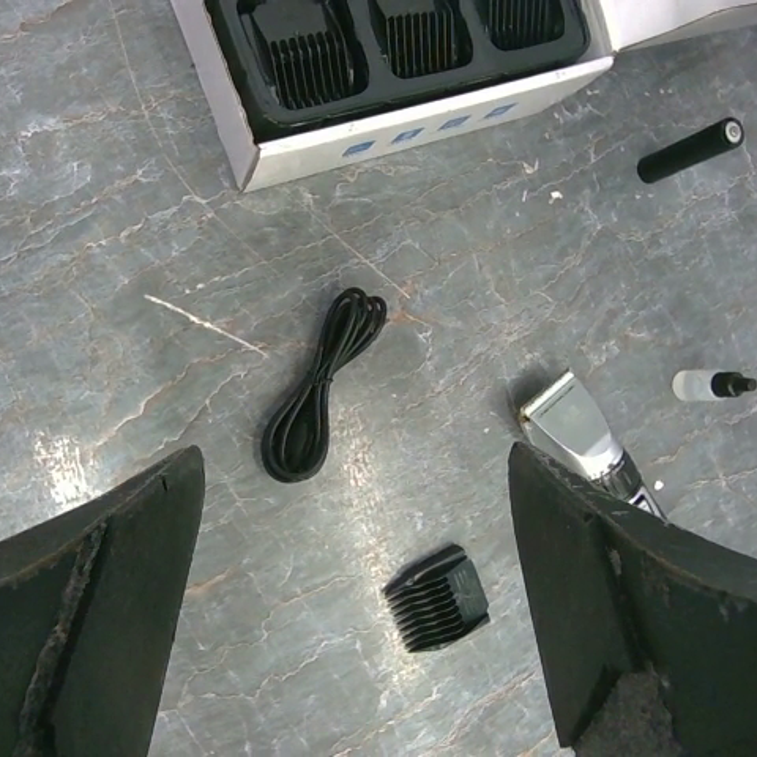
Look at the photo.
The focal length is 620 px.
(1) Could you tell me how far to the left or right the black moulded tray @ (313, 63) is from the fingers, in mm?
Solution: 21 mm left
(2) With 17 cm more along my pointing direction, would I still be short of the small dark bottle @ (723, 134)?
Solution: yes
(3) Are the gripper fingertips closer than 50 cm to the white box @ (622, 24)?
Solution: yes
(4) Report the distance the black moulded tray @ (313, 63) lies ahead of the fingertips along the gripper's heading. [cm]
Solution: 22.3 cm
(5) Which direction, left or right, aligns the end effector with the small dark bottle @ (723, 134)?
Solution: right
